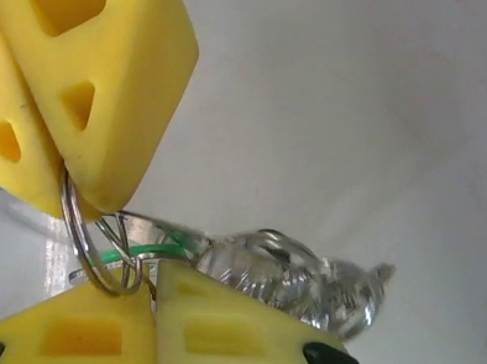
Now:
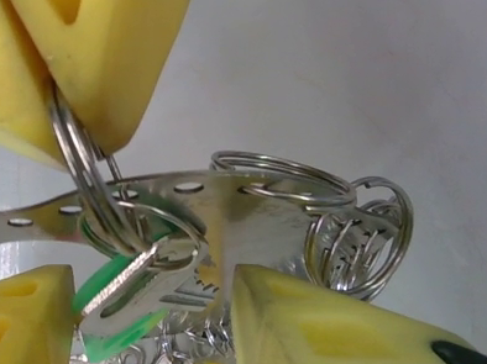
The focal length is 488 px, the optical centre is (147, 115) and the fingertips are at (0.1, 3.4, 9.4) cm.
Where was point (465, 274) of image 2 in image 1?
[483, 288]
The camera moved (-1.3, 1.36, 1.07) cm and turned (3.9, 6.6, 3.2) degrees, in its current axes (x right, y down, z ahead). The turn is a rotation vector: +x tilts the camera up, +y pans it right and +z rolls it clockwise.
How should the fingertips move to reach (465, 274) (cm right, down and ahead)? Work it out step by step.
Match in image 1: (483, 288)
Lens distortion: small
Corrected for the turn = (483, 288) rotated by (-3.9, -6.6, -3.2) degrees = (422, 296)
Disparity in x = 422 - 465 = -43 px
Pixels from centre = 422 - 147 = 275 px
Depth = (focal length * move right - pixels from centre * move ahead) / disparity = (488 * (-1.3) - 275 * 1.07) / (-43) = (-634.4 - 294.25) / (-43) = -928.65 / (-43) = 21.6 cm
Right of the camera ≈ 14.3 cm
Down from the camera ≈ 7.1 cm
Offset = (right, down, depth) - fingertips = (14.3, 7.1, 21.6) - (0.1, 3.4, 9.4) = (14.2, 3.7, 12.2) cm
Between the fingers? no
